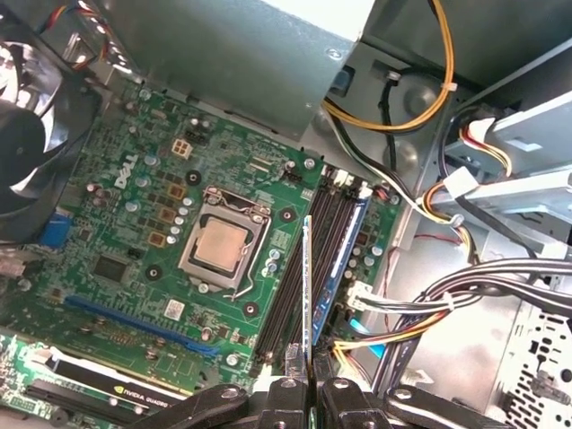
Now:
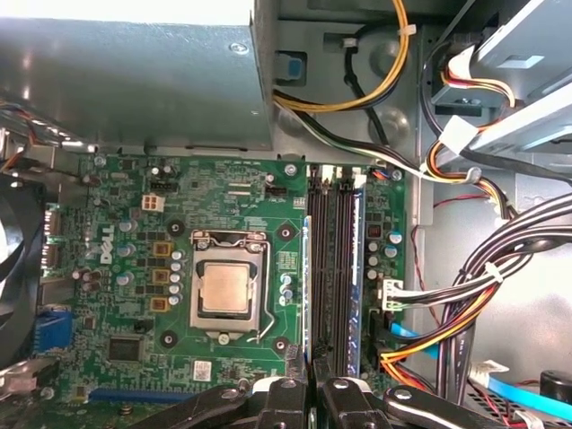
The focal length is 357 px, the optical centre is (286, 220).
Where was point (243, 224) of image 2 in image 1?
[253, 195]
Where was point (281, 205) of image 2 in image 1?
[291, 191]
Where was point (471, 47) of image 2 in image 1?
[492, 118]
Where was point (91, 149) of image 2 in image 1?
[138, 80]
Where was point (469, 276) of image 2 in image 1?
[427, 299]
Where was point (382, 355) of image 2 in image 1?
[335, 342]
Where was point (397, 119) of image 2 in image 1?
[409, 154]
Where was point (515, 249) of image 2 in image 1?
[470, 289]
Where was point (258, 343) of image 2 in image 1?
[232, 301]
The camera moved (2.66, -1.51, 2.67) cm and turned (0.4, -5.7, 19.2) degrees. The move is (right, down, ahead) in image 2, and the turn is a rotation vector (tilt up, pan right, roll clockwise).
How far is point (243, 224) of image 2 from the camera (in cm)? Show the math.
Same point in image 1: (253, 195)
Lens distortion: small
Corrected for the turn = (253, 195) rotated by (-0.4, 5.7, -19.2) degrees = (282, 204)
Disparity in x = 282 - 243 = 39 px
Pixels from centre = 282 - 286 = -4 px
Depth = (focal length * move right - pixels from centre * move ahead) / disparity = (357 * 2.66 - (-4) * 2.67) / 39 = (949.62 - (-10.68)) / 39 = 960.3 / 39 = 24.6 cm
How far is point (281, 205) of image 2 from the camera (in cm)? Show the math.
Same point in image 1: (291, 191)
Lens distortion: small
Corrected for the turn = (291, 191) rotated by (-0.4, 5.7, -19.2) degrees = (317, 187)
Disparity in x = 317 - 281 = 36 px
Pixels from centre = 317 - 286 = 31 px
Depth = (focal length * move right - pixels from centre * move ahead) / disparity = (357 * 2.66 - 31 * 2.67) / 36 = (949.62 - 82.77) / 36 = 866.85 / 36 = 24.1 cm
